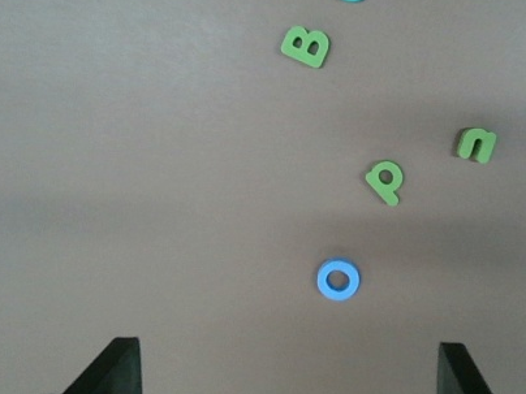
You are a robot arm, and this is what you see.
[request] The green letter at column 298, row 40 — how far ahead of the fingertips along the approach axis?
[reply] Approximately 21.7 cm.
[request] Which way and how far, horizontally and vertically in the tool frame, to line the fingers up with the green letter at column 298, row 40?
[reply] 0.7 cm left; 14.2 cm up.
